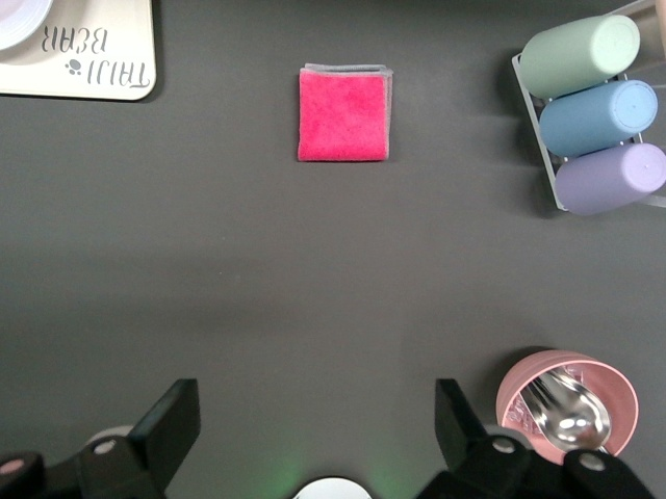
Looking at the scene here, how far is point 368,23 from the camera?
20.25 inches

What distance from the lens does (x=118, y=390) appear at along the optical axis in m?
0.640

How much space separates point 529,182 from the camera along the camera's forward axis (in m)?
0.570

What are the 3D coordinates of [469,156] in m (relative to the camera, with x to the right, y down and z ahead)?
(0.186, -0.132, 0.559)

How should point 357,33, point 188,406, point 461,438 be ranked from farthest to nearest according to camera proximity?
point 357,33 → point 188,406 → point 461,438

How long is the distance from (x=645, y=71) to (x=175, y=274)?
0.710 meters

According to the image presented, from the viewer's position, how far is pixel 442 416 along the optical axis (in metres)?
0.138

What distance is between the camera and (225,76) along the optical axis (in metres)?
0.527

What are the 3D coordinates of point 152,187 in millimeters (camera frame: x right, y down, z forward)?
(-257, -89, 562)

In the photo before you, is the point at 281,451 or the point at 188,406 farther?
the point at 281,451

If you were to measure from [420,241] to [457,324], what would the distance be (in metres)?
0.148

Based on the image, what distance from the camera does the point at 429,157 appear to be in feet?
1.833

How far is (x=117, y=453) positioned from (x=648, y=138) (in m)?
0.701

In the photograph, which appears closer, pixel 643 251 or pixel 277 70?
pixel 277 70

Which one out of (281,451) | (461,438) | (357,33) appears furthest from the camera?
(281,451)

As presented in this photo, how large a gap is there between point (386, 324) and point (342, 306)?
0.075m

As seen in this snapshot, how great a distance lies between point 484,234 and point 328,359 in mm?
304

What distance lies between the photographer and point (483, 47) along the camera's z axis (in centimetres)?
52.4

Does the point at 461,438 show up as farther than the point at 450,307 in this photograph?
No

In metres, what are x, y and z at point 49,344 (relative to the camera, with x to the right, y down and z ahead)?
(-0.443, 0.145, 0.616)

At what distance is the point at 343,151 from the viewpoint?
1.758 feet

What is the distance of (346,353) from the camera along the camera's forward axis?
24.91 inches

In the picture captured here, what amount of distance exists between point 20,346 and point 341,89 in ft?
2.024
